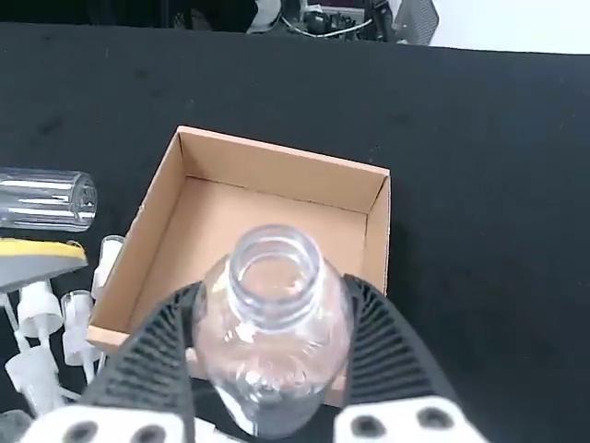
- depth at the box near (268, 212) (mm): 304
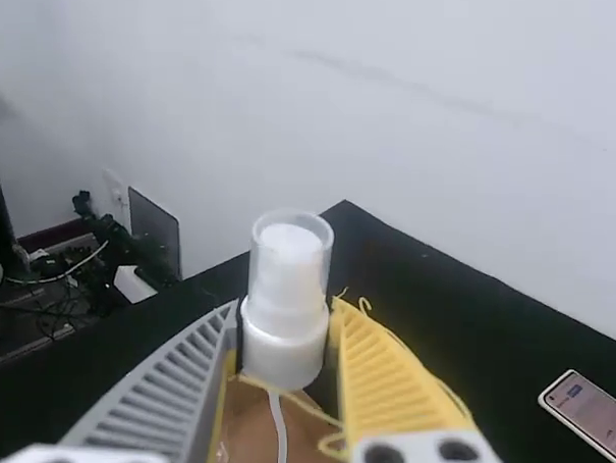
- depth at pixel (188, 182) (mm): 1127
